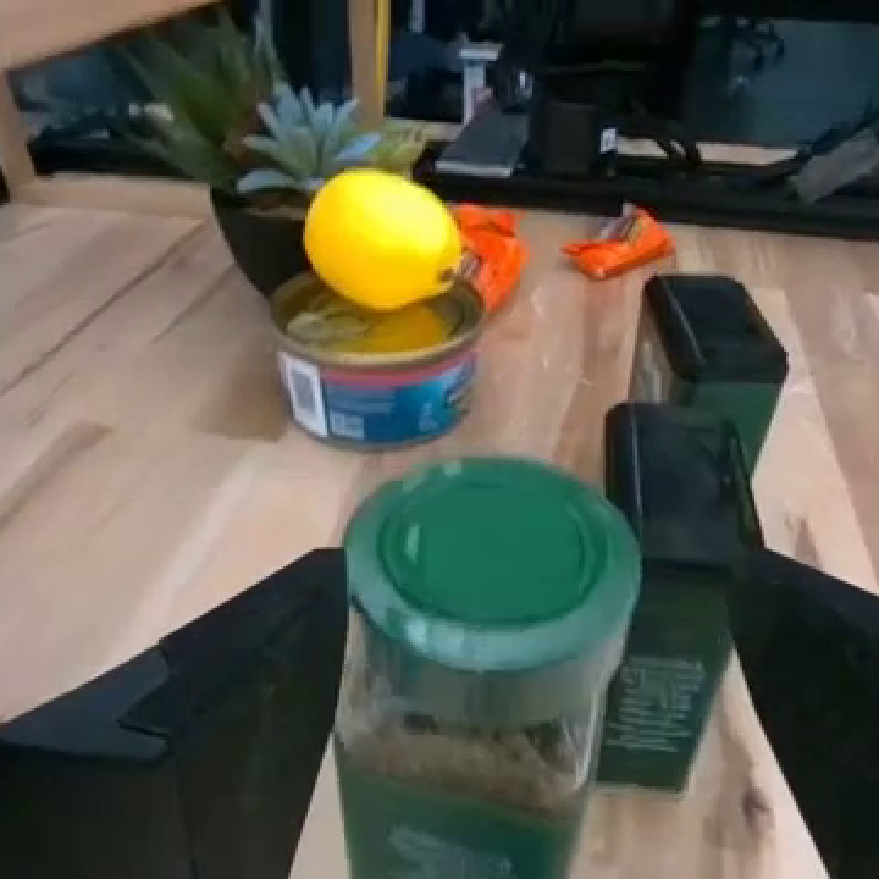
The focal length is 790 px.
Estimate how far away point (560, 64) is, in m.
0.466
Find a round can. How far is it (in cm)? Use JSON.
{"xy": [374, 372], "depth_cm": 29.1}
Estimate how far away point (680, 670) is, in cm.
17.3
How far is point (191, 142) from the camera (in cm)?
36.0
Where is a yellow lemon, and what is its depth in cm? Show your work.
Pixel: (382, 240)
Opposite edges: (303, 240), (462, 240)
Size in the image = 462 - 303 = 159 px
Physical size ≈ 6.2 cm
Depth = focal length × physical size / size in the image = 790 × 6.2 / 159 = 30.8 cm
